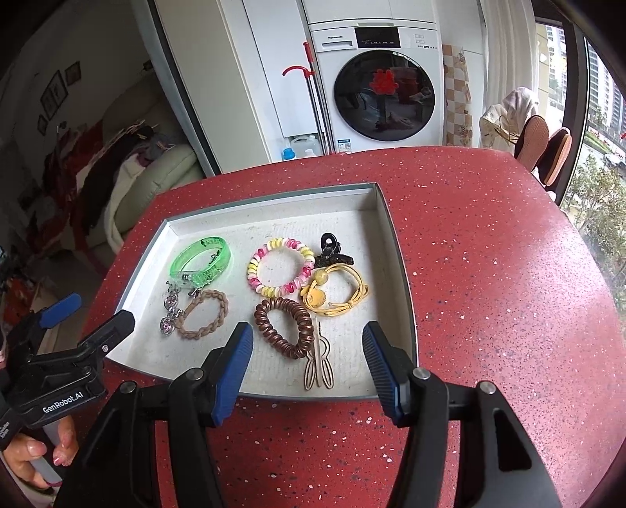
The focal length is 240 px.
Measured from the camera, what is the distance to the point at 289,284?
0.672 feet

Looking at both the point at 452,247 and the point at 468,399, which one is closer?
the point at 468,399

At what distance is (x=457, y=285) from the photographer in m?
0.186

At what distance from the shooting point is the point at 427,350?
16.0cm

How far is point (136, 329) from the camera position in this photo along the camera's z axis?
0.226 m

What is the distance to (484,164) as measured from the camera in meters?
0.293

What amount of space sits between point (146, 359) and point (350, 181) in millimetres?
334

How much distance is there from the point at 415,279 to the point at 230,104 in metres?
0.959

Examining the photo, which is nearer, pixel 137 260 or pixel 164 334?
pixel 164 334

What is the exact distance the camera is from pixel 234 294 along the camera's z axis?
0.227 m

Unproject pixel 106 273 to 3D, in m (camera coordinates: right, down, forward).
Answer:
(-1.148, 0.037, 1.027)

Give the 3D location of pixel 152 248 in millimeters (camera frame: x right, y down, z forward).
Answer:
(-205, -25, 274)

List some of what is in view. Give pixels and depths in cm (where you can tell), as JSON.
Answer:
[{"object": "red table", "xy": [489, 274], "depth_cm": 18.3}, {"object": "heart charms", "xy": [169, 313], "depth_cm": 22.7}, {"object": "brown coil", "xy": [286, 328], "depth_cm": 19.5}, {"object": "green bangle", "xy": [202, 260]}, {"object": "pink-yellow coil", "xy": [280, 268], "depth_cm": 23.6}, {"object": "braided bracelet", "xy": [204, 315]}]

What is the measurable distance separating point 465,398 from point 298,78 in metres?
1.272

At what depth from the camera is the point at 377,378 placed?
3.43 inches

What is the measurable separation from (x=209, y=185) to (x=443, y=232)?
0.398m

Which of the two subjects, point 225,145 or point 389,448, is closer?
point 389,448

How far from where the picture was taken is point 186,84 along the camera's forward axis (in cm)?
68.1
